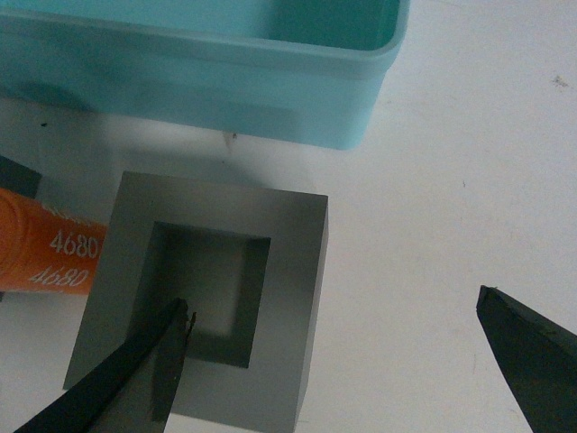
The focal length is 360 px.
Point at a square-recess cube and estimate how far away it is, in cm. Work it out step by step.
Location: (284, 289)
Edge pixels: (97, 271), (315, 319)
Size in the image = √((315 − 97)² + (319 − 271)²) = 223 px
Real size ≈ 9.5 cm
Depth = focal length × real size / size in the image = 360 × 9.5 / 223 = 15.3 cm
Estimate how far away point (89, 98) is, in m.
0.236
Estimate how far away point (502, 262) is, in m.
0.210
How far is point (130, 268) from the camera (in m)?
0.152
